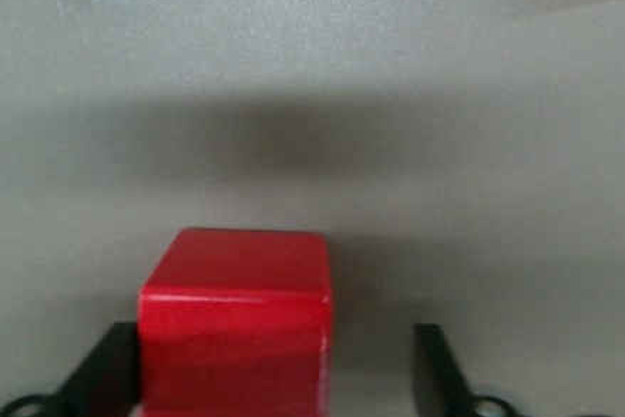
Question: Tell me the gap between the fingertips and the red block at (234,366).
Answer: 2.3 cm

